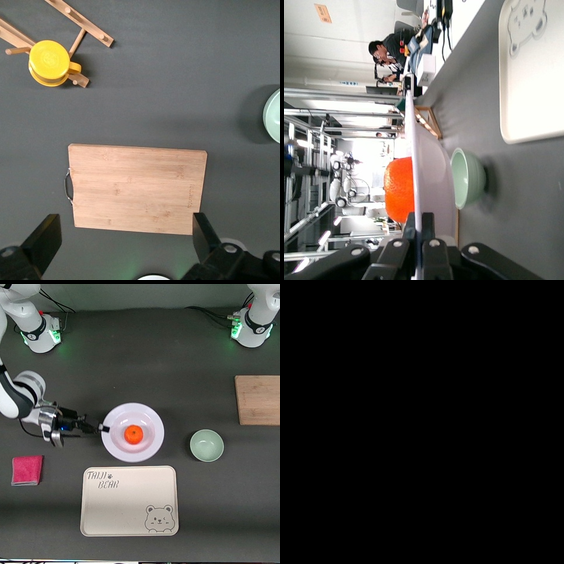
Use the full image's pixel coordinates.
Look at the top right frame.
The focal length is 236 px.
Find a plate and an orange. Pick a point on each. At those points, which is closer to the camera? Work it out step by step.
Plate: at (440, 176), depth ≈ 17.2 cm
Orange: at (400, 189), depth ≈ 19.6 cm
Depths: 17.2 < 19.6
Answer: plate
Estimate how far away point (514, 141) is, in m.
0.41
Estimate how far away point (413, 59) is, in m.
1.33
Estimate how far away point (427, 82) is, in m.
1.22
